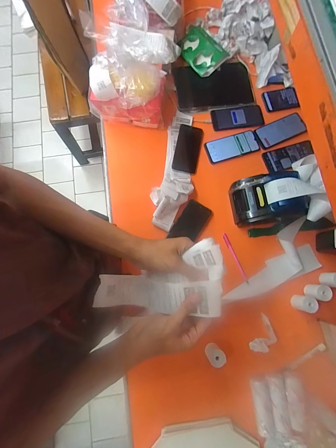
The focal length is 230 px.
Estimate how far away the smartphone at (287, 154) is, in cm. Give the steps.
Opposite edges: (264, 164), (313, 150)
Physical size parallel to the image plane: about 15.4 cm
Apparent size = sqrt((313 - 264)^2 + (164 - 150)^2) = 51 px
Depth = focal length * physical size / apparent size = 230 * 15.4 / 51 = 69.5 cm
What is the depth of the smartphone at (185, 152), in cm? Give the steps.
Opposite edges: (192, 126), (183, 173)
Physical size parallel to the image plane: about 14.8 cm
Apparent size = sqrt((192 - 183)^2 + (173 - 126)^2) = 48 px
Depth = focal length * physical size / apparent size = 230 * 14.8 / 48 = 70.9 cm
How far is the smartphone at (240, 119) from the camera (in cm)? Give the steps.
Opposite edges: (211, 122), (262, 114)
Physical size parallel to the image plane: about 16.5 cm
Apparent size = sqrt((262 - 211)^2 + (122 - 114)^2) = 52 px
Depth = focal length * physical size / apparent size = 230 * 16.5 / 52 = 73.0 cm
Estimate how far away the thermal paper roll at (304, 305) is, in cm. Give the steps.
Opposite edges: (290, 299), (319, 307)
Physical size parallel to the image plane: about 7.6 cm
Apparent size = sqrt((319 - 290)^2 + (307 - 299)^2) = 30 px
Depth = focal length * physical size / apparent size = 230 * 7.6 / 30 = 58.3 cm
